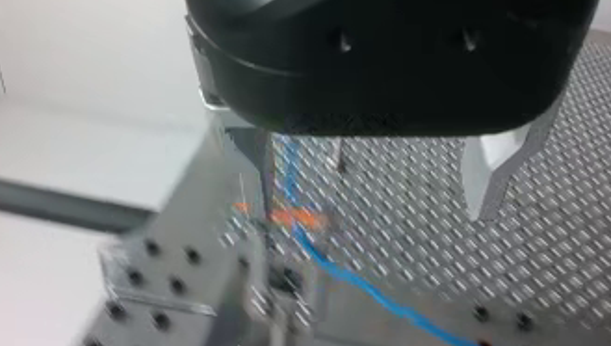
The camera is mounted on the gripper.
**Question:** Does point [110, 146] appear deeper in the image than point [277, 272]?
**Answer:** Yes.

**Question:** depth of point [186, 199]
Use millimeters. A rough figure will do. Just the number.
**Answer:** 473

**Question:** how far apart point [186, 199] and point [71, 58]
Use millimeters. A rough figure will do. Just the number.
**Answer:** 1418

**Question:** How far away does point [268, 320] sit from the point where this was shot? Use millimeters. A rough figure will do. Just the number.
**Answer:** 375

**Question:** Does point [606, 172] fall at a range of less than 250 millimetres from the camera?
**Answer:** No.

